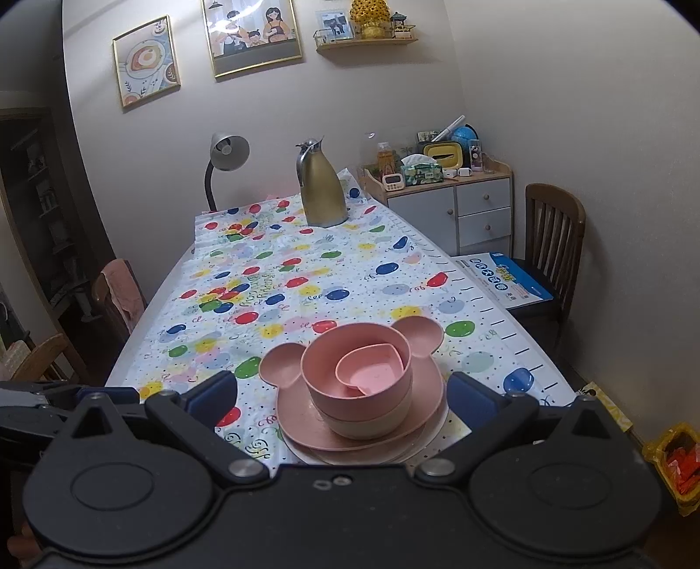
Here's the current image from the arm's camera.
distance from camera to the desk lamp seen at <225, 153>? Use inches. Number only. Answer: 39.3
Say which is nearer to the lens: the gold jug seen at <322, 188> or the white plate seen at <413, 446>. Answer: white plate
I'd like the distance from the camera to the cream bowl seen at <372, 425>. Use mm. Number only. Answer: 300
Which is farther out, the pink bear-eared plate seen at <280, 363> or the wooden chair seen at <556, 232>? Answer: wooden chair
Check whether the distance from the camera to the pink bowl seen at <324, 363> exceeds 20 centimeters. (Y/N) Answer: Y.
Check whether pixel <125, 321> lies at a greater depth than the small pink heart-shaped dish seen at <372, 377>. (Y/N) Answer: Y.
